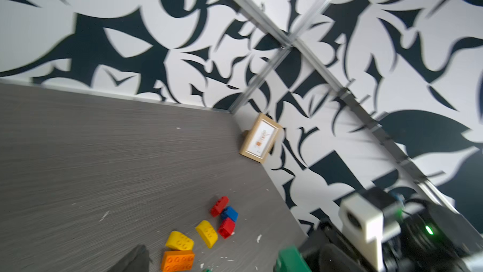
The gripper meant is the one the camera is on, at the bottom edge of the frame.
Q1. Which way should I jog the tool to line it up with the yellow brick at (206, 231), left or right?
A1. left

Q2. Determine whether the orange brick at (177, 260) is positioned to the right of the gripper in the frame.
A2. no

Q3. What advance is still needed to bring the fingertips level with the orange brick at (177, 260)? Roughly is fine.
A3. 182 millimetres

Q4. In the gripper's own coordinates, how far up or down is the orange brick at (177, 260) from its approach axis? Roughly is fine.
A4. 270 millimetres down

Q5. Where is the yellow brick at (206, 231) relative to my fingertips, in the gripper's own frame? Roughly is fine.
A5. 66 millimetres left, 291 millimetres down, 272 millimetres forward

